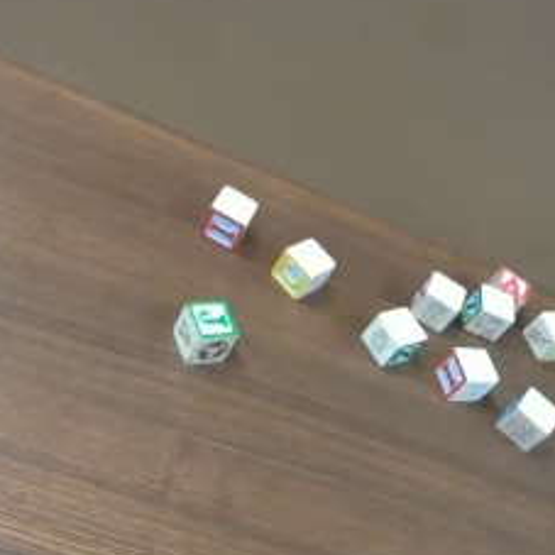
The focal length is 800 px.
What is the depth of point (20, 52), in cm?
63.4
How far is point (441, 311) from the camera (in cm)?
61.8
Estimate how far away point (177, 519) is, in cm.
45.3
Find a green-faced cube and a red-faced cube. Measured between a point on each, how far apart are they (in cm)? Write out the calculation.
Green-faced cube: at (206, 323), depth: about 50.9 cm
Red-faced cube: at (233, 206), depth: about 58.8 cm
Difference across the image: about 8.8 cm
Depth difference = 58.8 - 50.9 = 7.9 cm
Straight-line distance = sqrt(difference across the image^2 + depth difference^2) = sqrt(8.8^2 + 7.9^2) = 11.8 cm
